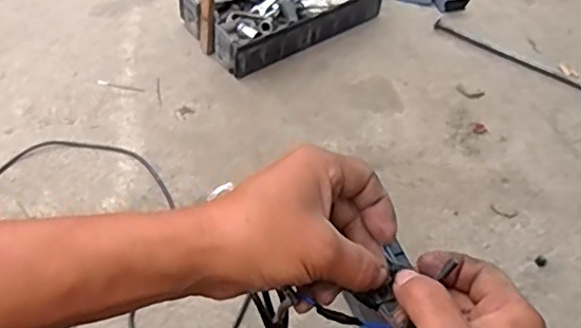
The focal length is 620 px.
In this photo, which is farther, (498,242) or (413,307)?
(498,242)

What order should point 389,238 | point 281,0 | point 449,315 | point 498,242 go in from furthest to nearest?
1. point 281,0
2. point 498,242
3. point 389,238
4. point 449,315

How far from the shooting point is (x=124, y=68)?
1017 millimetres

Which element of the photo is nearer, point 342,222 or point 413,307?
point 413,307

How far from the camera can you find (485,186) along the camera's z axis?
94.0 cm

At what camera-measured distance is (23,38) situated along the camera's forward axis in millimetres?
1053

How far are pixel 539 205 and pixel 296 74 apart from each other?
436mm

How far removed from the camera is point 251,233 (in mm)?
310

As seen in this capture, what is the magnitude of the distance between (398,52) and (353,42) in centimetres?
8.2

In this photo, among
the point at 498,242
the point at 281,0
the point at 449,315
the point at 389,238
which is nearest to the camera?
the point at 449,315

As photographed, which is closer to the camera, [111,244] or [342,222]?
[111,244]

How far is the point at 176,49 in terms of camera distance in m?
1.06

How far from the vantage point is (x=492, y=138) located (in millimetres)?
995

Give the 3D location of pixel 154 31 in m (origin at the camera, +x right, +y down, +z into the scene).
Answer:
(-0.240, -0.233, 1.082)

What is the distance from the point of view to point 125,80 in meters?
1.00

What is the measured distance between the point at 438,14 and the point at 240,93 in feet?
1.35

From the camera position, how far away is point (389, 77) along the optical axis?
3.501ft

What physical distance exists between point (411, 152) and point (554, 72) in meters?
0.32

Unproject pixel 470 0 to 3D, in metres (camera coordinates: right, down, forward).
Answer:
(0.336, -0.305, 1.174)

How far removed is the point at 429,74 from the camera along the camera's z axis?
107.2cm

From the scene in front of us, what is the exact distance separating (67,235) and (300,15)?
81.8 centimetres

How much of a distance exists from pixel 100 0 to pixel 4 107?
274mm

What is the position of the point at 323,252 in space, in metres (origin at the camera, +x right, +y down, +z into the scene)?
(0.017, 0.045, 0.319)
